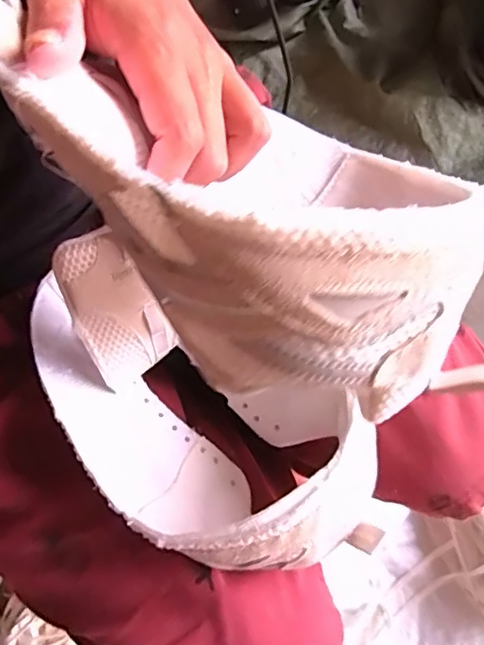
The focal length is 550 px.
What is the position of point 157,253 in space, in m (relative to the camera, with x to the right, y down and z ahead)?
(-0.029, -0.024, 0.184)

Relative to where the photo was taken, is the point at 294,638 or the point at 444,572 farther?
the point at 444,572

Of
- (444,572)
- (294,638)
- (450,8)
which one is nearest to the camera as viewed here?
(294,638)

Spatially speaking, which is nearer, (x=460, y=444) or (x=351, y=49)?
(x=460, y=444)

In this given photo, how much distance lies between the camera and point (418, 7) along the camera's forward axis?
2.826ft

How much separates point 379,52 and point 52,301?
71.8 cm

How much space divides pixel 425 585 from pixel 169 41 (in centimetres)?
75.2

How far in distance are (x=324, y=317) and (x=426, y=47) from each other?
0.879 m

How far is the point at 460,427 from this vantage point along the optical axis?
0.335 metres

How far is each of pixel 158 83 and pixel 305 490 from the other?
19.7cm

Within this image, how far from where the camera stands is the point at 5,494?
13.24 inches

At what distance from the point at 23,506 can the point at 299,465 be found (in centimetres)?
17.7

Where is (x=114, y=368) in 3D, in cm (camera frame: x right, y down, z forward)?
(-7.9, 2.7, 34.7)

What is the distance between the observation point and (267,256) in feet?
0.514

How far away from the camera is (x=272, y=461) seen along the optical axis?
0.391m

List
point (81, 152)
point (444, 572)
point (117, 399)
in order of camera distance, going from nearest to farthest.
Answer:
point (81, 152) < point (117, 399) < point (444, 572)

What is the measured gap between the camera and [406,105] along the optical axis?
0.817m

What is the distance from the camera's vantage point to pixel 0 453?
34.5 cm

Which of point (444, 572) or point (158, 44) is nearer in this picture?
point (158, 44)

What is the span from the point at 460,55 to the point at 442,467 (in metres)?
0.748

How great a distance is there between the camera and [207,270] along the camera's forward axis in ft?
0.556

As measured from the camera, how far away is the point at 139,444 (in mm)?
344

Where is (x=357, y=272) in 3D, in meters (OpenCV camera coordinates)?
(0.034, -0.015, 0.162)
